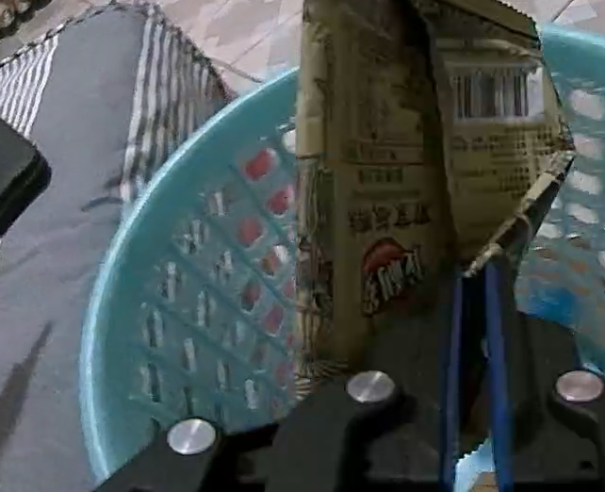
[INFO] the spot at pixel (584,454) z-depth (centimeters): 6
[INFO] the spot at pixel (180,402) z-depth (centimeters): 23
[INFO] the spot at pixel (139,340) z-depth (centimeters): 22
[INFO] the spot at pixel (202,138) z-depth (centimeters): 25
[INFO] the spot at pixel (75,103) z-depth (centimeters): 37
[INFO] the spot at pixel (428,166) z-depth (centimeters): 11
